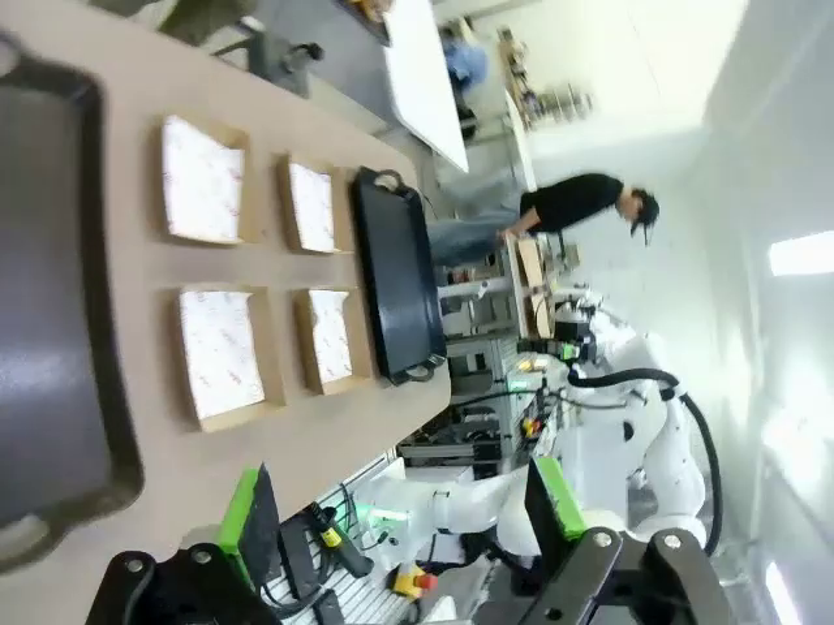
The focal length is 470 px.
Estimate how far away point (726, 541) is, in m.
3.178
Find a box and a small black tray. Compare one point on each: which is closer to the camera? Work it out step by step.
Box: at (314, 214), depth ≈ 67.7 cm
Small black tray: at (404, 309), depth ≈ 91.4 cm
Comparison: 67.7 < 91.4
Answer: box
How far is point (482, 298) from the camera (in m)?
2.711
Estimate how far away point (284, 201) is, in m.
0.611
